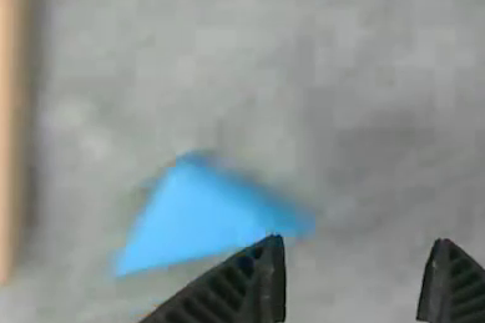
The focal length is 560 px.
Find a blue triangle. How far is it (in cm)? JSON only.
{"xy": [203, 217], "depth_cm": 13.8}
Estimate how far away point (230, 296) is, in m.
0.11
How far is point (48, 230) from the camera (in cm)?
14.3
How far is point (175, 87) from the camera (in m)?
0.14
